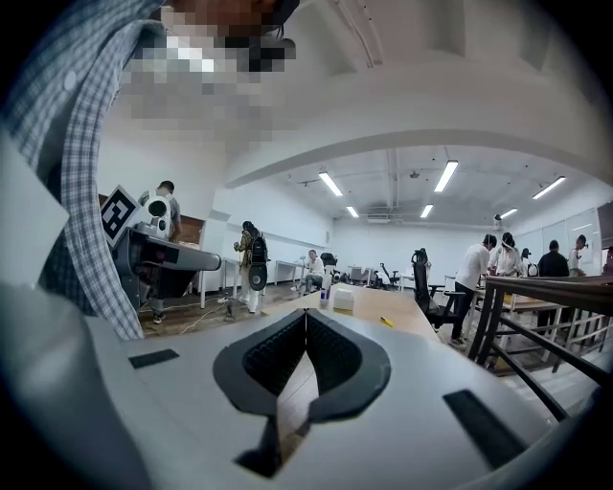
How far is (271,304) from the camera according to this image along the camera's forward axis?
2699mm

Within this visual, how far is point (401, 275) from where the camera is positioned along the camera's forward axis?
353.2cm

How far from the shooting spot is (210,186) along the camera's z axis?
235.0cm

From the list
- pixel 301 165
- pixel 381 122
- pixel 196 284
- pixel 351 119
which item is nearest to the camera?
pixel 381 122

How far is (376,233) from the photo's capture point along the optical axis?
5.821 metres

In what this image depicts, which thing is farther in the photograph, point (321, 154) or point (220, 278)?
point (220, 278)

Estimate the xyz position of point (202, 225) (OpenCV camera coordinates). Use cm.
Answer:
(-202.1, -31.7, 241.4)

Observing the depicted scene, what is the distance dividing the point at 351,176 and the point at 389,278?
4.174 m

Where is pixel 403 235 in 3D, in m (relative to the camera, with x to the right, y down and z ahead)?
(3.927, -0.245, 5.295)

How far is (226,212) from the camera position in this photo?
252.7 cm

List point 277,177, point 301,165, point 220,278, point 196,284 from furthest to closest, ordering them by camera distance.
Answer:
point 277,177 → point 220,278 → point 196,284 → point 301,165

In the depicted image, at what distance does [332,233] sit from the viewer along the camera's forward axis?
6696 mm

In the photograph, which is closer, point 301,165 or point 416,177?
point 301,165

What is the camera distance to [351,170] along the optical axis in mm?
3574

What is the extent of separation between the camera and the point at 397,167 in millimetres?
2999

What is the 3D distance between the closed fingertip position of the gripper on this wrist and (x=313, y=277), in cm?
320.1

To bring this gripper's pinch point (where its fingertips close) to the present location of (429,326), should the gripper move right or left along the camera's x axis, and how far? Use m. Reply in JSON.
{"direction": "right", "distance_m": 0.636}

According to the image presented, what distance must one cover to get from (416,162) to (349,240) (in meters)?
4.083

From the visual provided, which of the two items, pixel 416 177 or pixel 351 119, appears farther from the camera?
pixel 416 177

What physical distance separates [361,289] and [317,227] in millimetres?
4350

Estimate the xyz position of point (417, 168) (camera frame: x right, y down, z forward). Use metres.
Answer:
(2.772, -1.855, 2.925)

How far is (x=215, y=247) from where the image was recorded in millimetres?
2533

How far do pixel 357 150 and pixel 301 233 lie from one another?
3.697 m

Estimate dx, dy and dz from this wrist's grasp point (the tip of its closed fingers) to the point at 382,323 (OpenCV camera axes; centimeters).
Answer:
(38.4, 36.1, 51.8)

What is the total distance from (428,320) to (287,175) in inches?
166.81

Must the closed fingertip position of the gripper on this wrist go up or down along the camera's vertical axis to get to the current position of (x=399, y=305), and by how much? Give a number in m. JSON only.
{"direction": "down", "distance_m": 0.422}

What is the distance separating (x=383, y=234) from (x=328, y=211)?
2.593m
